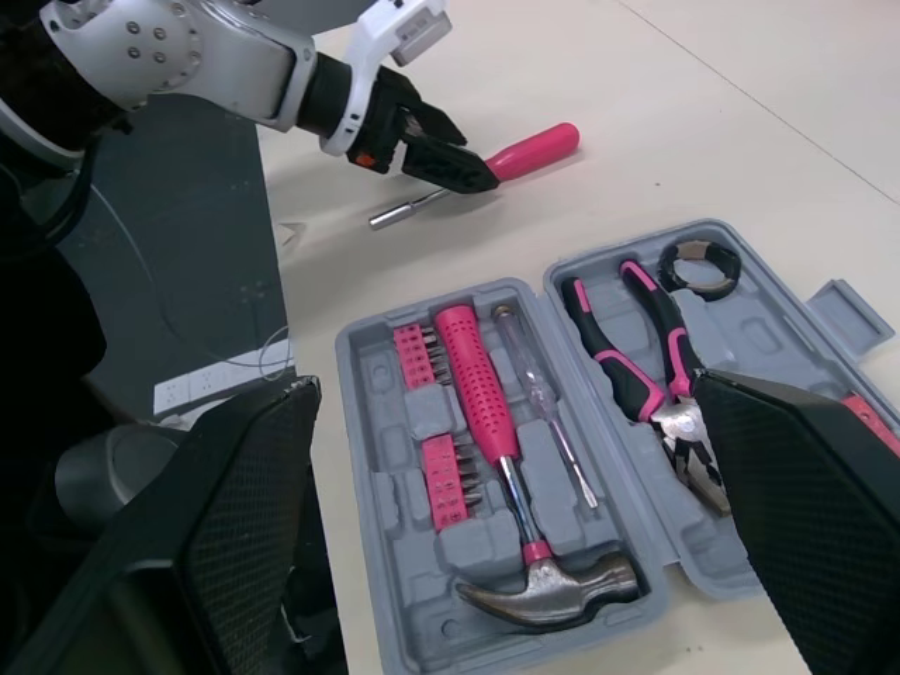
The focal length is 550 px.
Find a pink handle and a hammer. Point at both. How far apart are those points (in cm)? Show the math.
Pink handle: at (554, 144), depth ≈ 42.2 cm
Hammer: at (557, 598), depth ≈ 23.4 cm
Difference across the image ≈ 26.3 cm
Depth difference = 42.2 - 23.4 = 18.8 cm
Total distance = √(difference across the image² + depth difference²) = √(26.3² + 18.8²) = 32.3 cm
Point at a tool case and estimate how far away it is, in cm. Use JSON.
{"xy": [757, 331], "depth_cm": 30.0}
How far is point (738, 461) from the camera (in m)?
0.09
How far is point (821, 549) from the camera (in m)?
0.07
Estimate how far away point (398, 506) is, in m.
0.27
